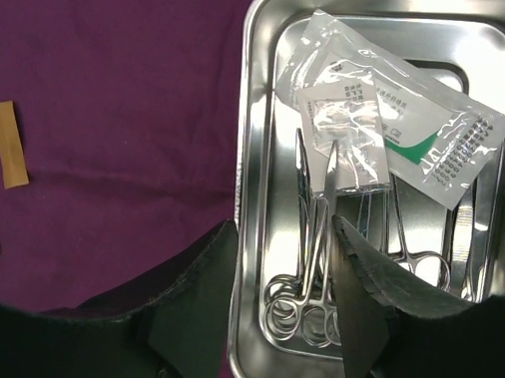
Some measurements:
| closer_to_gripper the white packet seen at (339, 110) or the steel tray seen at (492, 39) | The white packet. |
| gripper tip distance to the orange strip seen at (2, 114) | 24.7 cm. |
